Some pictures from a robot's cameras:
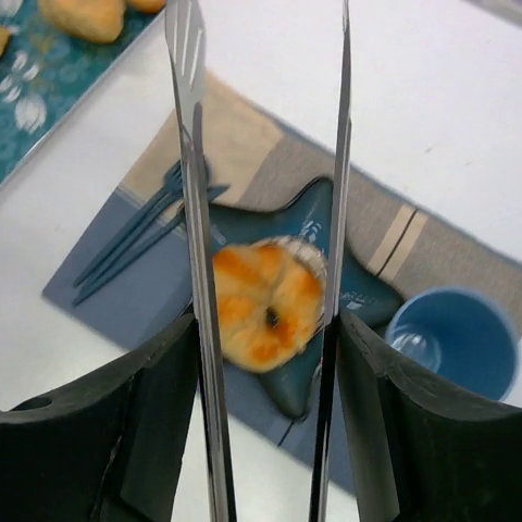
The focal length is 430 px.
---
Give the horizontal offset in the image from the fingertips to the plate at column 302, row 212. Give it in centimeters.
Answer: Right by 2.5 centimetres.
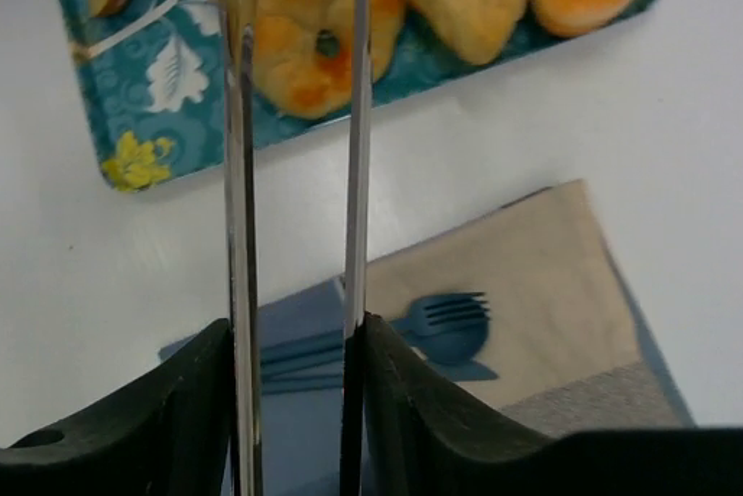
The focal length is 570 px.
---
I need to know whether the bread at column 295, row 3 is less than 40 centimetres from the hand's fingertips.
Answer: Yep.
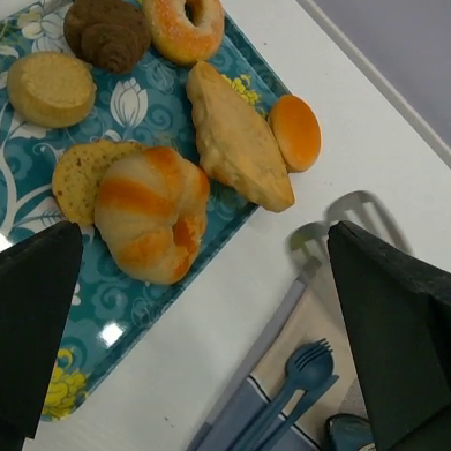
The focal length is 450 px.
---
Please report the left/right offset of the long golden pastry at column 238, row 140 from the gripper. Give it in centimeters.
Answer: Right by 2.0 centimetres.
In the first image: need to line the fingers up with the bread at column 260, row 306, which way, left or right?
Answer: Left.
